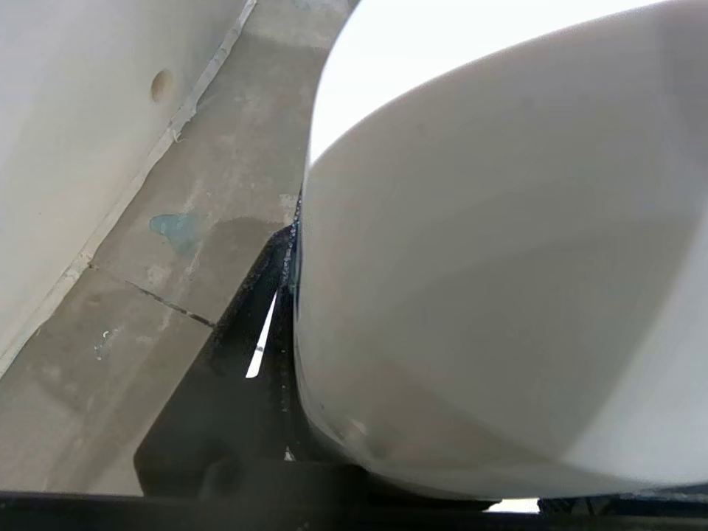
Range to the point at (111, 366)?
~23.5 centimeters
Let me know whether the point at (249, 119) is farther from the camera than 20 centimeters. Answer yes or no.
yes
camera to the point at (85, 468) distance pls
~22.0 centimeters
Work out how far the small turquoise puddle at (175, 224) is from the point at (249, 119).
~8.1 centimeters
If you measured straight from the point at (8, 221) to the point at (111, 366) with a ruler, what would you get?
~8.3 centimeters
